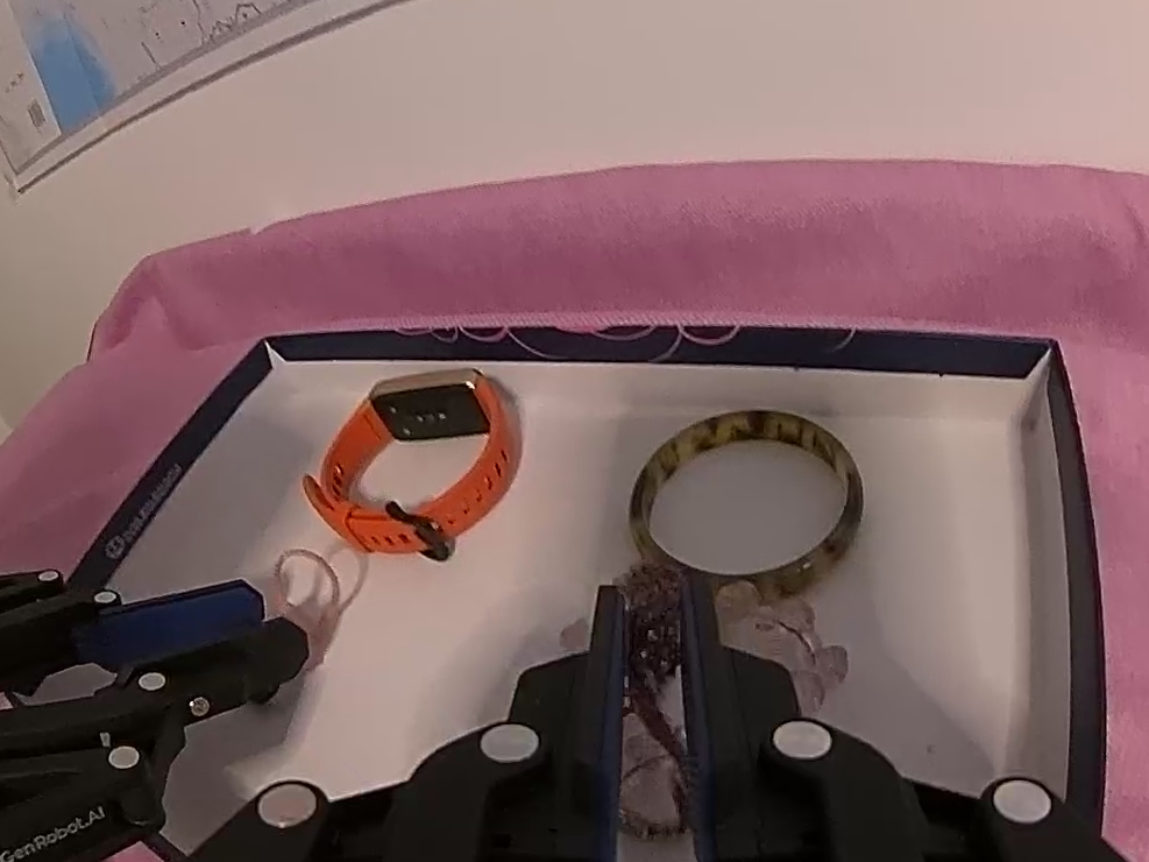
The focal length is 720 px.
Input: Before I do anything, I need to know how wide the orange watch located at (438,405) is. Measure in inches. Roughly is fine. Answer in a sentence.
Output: Edge to edge, the orange watch located at (438,405) spans 3 inches.
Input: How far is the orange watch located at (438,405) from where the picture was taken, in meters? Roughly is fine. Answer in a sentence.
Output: Looking through the camera, the orange watch located at (438,405) is about 0.23 meters away.
